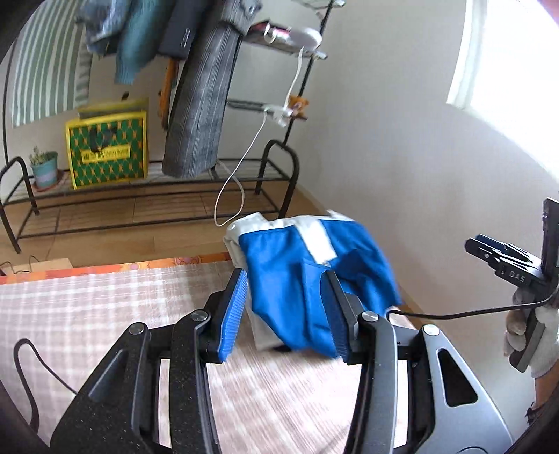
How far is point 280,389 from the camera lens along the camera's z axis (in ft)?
0.769

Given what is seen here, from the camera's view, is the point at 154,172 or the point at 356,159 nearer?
the point at 154,172

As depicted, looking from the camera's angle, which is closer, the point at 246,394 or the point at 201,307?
the point at 246,394

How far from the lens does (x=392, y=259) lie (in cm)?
98.0

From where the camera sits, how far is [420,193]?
0.827 metres

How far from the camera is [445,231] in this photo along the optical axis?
732mm

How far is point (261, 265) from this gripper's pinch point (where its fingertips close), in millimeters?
184

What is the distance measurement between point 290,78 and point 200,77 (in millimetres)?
813

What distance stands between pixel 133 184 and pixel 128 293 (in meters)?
0.574

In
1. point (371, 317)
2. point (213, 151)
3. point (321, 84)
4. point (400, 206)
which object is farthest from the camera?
point (321, 84)

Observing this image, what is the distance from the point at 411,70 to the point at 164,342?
1.238 metres

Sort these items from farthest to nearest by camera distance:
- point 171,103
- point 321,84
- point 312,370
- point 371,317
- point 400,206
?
point 321,84
point 400,206
point 171,103
point 312,370
point 371,317

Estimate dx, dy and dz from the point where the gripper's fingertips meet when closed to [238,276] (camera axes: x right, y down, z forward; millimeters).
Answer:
(-21, -8, -28)

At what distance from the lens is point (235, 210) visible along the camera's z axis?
1.103 m

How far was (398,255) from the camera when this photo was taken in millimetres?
951

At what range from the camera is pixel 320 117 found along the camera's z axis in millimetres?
1317

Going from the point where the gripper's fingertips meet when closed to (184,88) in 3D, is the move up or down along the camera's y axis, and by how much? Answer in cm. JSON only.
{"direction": "up", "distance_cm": 41.8}

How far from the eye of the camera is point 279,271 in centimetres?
31.9

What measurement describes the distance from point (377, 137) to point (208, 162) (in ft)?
2.751

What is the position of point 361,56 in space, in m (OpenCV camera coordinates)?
(0.476, -0.980, 0.938)

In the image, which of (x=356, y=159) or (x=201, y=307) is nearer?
(x=201, y=307)

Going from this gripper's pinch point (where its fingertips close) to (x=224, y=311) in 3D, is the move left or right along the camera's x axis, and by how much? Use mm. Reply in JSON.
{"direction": "left", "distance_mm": 22}

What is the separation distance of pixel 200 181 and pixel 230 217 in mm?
267

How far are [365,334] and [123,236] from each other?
3.226ft

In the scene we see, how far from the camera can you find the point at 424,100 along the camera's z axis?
2.356 ft

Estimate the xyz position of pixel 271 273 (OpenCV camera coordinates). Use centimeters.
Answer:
(-1.4, 7.7, 31.0)

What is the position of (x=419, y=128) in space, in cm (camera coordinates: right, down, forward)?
(63.9, -42.7, 77.7)
